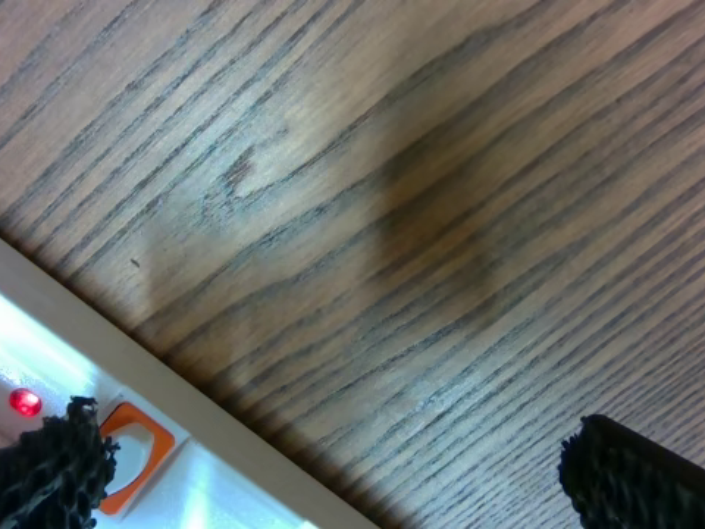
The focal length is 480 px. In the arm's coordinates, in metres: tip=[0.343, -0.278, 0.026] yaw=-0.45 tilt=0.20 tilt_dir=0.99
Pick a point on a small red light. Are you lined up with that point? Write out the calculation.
Small red light: pixel (25, 401)
Spot straight below the gripper: (343, 368)
Gap right in the image ≈ -0.068 m
Gap up in the image ≈ 0.003 m
Image right, in the arm's axes = (cos(yaw), sin(yaw)) = (cos(-0.45), sin(-0.45)) = (0.900, -0.435)
Image up, in the arm's axes = (-sin(yaw), cos(yaw)) = (0.435, 0.900)
Move = gap right × image right + gap up × image up = -0.068 × (0.900, -0.435) + 0.003 × (0.435, 0.900) = (-0.060, 0.032) m
New position = tip + move = (0.343, -0.278) + (-0.060, 0.032) = (0.283, -0.246) m
Distance to move = √((-0.060)² + 0.032²) = 0.068 m
Lined up (within 0.02 m)? 0.068 ≥ 0.02, so no
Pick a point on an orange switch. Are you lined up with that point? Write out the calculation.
Orange switch: pixel (127, 418)
Spot straight below the gripper: (343, 368)
Gap right in the image ≈ -0.048 m
Gap up in the image ≈ -0.003 m
Image right, in the arm's axes = (cos(yaw), sin(yaw)) = (cos(-0.45), sin(-0.45)) = (0.900, -0.435)
Image up, in the arm's axes = (-sin(yaw), cos(yaw)) = (0.435, 0.900)
Move = gap right × image right + gap up × image up = -0.048 × (0.900, -0.435) + (-0.003) × (0.435, 0.900) = (-0.045, 0.018) m
New position = tip + move = (0.343, -0.278) + (-0.045, 0.018) = (0.298, -0.260) m
Distance to move = √((-0.045)² + 0.018²) = 0.048 m
Lined up (within 0.02 m)? 0.048 ≥ 0.02, so no
